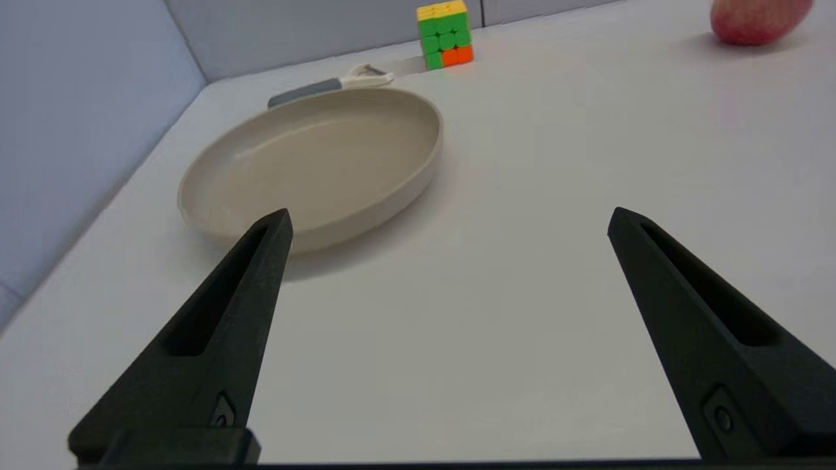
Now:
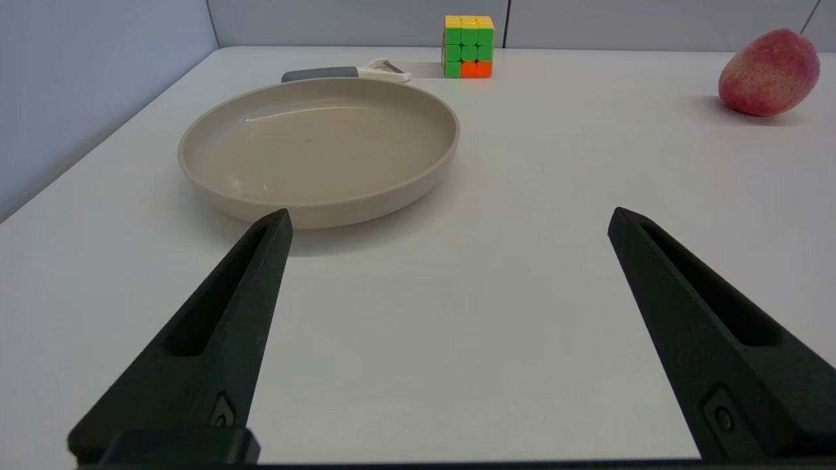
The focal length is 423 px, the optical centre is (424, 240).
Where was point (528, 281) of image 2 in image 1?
[529, 268]
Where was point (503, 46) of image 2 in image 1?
[482, 25]
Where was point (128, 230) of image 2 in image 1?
[145, 282]
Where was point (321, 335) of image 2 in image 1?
[332, 357]
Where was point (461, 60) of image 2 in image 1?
[440, 49]
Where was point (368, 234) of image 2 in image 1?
[367, 246]
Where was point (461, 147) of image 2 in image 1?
[449, 140]
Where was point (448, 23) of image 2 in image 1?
[420, 16]
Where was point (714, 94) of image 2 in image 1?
[707, 30]
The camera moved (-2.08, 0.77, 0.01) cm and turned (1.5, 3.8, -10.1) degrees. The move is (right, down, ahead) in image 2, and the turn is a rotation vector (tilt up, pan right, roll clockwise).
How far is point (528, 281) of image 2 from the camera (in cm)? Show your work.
In image 1: (529, 268)
Lens distortion: small
Without the rotation = (529, 268) rotated by (-1.5, -3.8, 10.1) degrees = (493, 294)
Disparity in x = 493 − 528 = -35 px
Pixels from centre = 493 − 424 = 69 px
Depth = (focal length × move right − pixels from centre × move ahead) / disparity = (423 × (-2.08) − 69 × 0.01) / (-35) = (-879.84 − 0.69) / (-35) = -880.53 / (-35) = 25.2 cm
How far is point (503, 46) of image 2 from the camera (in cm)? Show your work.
In image 1: (482, 25)
Lens distortion: small
Without the rotation = (482, 25) rotated by (-1.5, -3.8, 10.1) degrees = (488, 51)
Disparity in x = 488 − 503 = -15 px
Pixels from centre = 488 − 424 = 64 px
Depth = (focal length × move right − pixels from centre × move ahead) / disparity = (423 × (-2.08) − 64 × 0.01) / (-15) = (-879.84 − 0.64) / (-15) = -880.48 / (-15) = 58.7 cm
